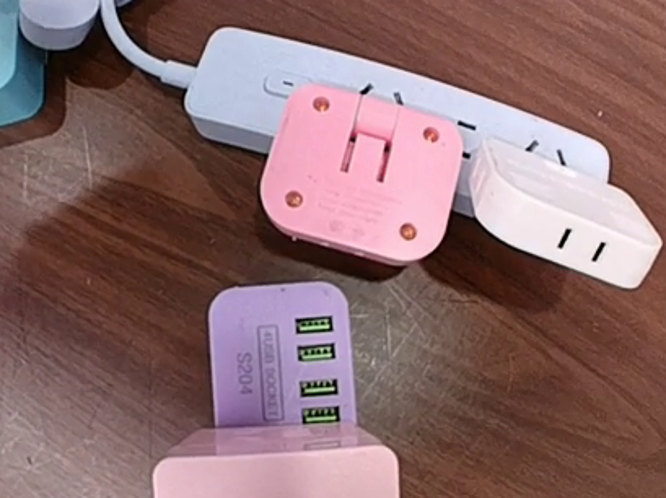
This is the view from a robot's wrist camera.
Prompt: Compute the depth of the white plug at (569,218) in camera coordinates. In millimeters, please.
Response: About 142 mm.

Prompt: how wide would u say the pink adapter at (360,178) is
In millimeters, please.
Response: About 64 mm.

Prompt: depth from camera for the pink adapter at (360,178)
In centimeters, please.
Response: About 18.1 cm.

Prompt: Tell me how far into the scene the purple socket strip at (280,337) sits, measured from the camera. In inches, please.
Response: About 7.4 in.

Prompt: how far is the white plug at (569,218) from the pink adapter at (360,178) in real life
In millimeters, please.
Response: About 70 mm.

